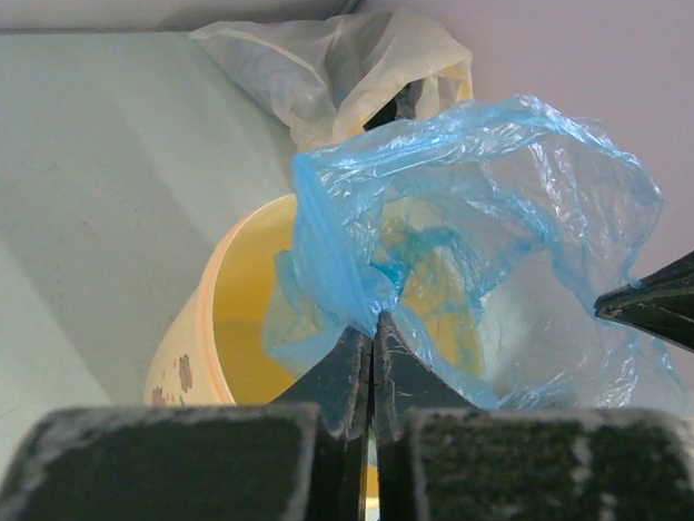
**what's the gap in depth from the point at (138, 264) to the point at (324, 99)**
Approximately 14.7 cm

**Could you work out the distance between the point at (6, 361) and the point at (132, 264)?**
Approximately 14.5 cm

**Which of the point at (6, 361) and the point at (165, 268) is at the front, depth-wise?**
The point at (6, 361)

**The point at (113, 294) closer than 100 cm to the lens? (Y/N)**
Y

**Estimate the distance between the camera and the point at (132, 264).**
Approximately 53.3 cm

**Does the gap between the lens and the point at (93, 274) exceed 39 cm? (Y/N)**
Y

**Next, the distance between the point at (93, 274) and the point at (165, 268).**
Approximately 7.1 cm

